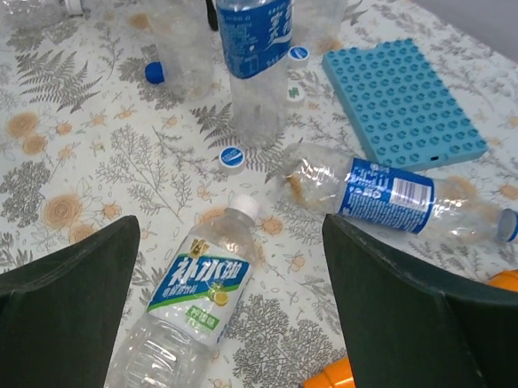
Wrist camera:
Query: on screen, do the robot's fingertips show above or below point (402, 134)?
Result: below
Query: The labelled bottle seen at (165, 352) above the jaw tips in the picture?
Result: no
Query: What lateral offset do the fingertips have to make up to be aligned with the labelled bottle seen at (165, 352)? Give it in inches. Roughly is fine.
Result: left: 2
